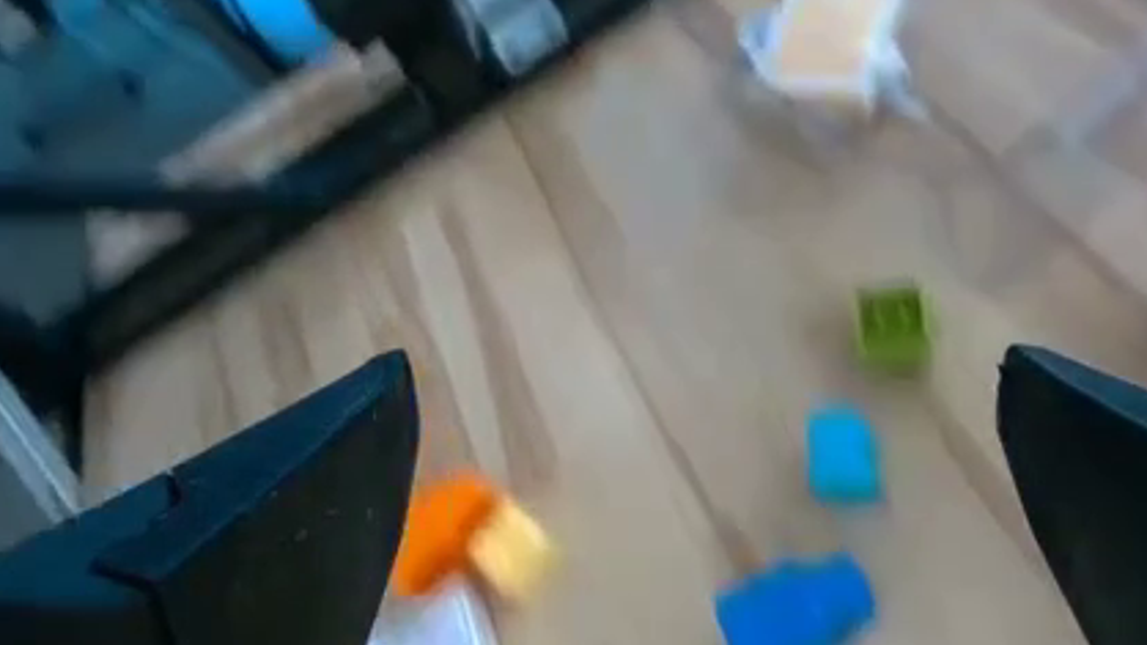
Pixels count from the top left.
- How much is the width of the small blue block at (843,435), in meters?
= 0.030
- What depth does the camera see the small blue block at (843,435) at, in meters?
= 0.375
